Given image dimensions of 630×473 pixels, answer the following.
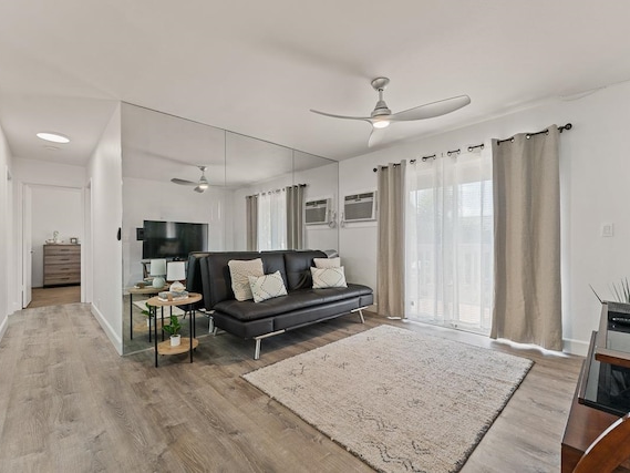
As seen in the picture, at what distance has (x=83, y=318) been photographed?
4.08 meters

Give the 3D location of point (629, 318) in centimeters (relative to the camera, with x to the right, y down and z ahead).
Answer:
(176, 46, 170)

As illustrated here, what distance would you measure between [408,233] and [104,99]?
390 centimetres

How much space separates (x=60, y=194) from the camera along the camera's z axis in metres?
7.24

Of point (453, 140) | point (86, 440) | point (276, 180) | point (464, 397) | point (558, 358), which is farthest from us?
point (276, 180)

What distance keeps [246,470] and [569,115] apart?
13.2 ft

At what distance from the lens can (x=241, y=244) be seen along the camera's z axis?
3844 mm

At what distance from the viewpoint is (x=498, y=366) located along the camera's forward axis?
8.67 ft

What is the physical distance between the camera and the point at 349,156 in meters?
4.93

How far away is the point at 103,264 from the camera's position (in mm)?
3503

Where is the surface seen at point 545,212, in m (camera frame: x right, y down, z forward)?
(2.31, -0.25, 3.02)

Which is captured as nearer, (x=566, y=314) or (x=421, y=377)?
(x=421, y=377)

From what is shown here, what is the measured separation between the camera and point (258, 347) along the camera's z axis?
2.75 meters

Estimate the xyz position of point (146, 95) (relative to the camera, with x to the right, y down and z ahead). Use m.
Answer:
(-1.61, -1.34, 2.68)

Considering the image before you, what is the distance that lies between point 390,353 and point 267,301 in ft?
4.43

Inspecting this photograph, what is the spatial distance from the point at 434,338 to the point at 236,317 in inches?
88.2

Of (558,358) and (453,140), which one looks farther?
(453,140)

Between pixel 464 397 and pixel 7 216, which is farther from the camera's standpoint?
pixel 7 216

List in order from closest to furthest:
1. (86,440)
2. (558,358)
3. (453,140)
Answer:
(86,440) < (558,358) < (453,140)

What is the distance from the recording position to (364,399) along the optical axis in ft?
6.83

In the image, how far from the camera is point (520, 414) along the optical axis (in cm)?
194

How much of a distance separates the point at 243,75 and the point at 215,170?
4.71 feet

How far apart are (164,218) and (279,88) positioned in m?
1.86
